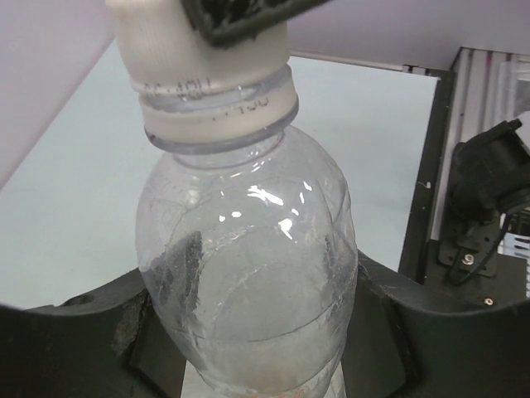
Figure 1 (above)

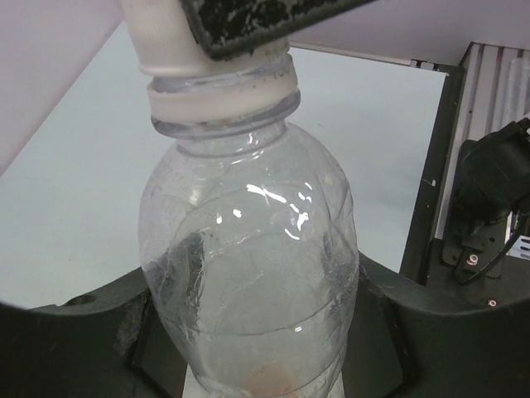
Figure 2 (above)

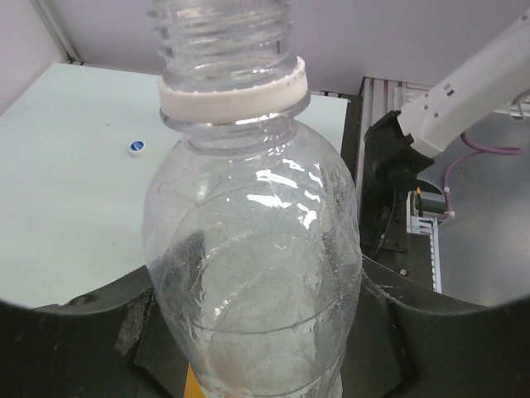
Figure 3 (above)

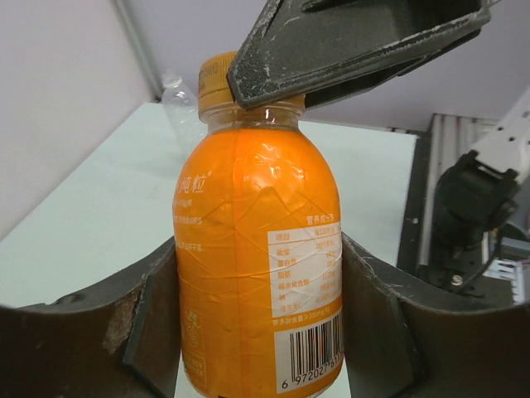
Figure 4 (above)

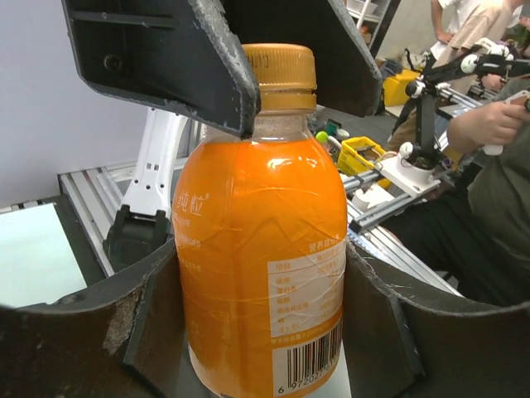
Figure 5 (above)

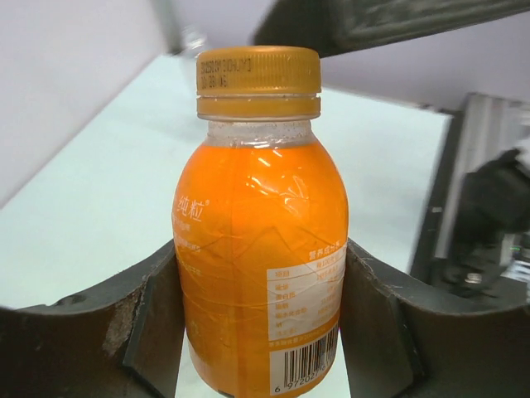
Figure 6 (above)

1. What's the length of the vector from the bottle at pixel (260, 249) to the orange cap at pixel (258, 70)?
~48 mm
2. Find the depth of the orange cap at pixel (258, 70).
~86 mm
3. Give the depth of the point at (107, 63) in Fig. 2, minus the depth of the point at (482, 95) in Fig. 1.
145 mm
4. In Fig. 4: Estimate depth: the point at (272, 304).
~98 mm
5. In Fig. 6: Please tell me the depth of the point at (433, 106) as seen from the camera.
~680 mm
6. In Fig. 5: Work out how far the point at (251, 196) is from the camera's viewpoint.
~90 mm
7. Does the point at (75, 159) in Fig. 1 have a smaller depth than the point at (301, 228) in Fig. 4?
no
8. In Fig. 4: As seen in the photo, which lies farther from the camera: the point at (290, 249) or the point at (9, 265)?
the point at (9, 265)
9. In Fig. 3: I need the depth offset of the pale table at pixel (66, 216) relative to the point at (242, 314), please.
~456 mm
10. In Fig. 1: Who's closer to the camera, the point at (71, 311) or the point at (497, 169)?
the point at (71, 311)
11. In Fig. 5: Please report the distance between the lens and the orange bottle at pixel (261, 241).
~91 mm
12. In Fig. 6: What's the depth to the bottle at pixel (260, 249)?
~90 mm
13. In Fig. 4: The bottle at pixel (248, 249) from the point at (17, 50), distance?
~727 mm
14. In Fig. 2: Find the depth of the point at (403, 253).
~440 mm
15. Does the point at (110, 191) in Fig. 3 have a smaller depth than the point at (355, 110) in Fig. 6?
yes
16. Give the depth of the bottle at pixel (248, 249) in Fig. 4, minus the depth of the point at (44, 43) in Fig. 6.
-487 mm
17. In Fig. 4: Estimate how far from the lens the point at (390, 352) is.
~81 mm
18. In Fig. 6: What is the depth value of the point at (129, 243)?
~530 mm
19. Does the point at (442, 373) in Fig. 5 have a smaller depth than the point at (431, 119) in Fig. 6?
yes
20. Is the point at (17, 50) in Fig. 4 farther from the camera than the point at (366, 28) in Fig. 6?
yes
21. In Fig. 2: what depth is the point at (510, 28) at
~524 mm
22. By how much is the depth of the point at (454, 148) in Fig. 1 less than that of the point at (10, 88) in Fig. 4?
93 mm
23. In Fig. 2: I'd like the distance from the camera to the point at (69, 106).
~640 mm
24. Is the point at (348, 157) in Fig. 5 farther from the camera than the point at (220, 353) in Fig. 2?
yes
